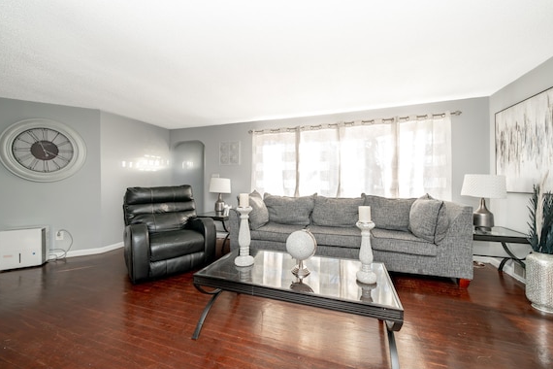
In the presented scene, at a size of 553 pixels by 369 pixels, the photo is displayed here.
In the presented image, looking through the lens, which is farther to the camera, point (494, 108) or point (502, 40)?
point (494, 108)

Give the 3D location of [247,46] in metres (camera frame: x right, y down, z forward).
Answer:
(-0.23, -1.16, 1.90)

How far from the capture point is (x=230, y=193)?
14.6 feet

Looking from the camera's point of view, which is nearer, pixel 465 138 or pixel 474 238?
pixel 474 238

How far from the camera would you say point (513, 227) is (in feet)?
8.26

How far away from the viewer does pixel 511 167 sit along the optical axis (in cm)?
250

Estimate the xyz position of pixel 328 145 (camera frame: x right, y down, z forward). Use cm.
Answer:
(86, -65, 368)

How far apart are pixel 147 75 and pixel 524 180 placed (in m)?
4.16

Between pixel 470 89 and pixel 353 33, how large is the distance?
6.98 ft

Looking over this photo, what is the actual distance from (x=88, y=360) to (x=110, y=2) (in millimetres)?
2221

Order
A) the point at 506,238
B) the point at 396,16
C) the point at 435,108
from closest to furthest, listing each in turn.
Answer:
the point at 396,16 < the point at 506,238 < the point at 435,108

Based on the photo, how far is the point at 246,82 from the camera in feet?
8.52

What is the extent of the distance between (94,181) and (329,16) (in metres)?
3.96

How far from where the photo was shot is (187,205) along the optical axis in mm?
3411

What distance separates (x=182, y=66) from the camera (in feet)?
7.38

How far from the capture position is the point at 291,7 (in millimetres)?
1468

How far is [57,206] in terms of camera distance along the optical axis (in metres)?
3.44

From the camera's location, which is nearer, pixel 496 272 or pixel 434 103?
pixel 496 272

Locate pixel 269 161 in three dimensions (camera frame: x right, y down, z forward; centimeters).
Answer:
(-12, -42, 407)

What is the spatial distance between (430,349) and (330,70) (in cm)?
245

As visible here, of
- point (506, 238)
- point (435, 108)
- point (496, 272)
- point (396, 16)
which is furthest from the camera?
point (435, 108)

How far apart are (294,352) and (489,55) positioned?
2962mm

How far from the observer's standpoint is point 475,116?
298 cm
